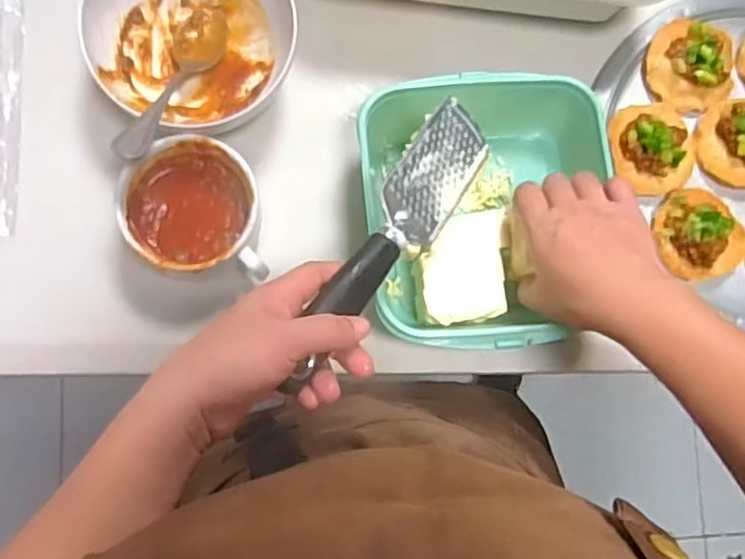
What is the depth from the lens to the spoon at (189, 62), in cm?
51.1
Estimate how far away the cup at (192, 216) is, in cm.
52.0
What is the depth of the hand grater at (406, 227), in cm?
43.8
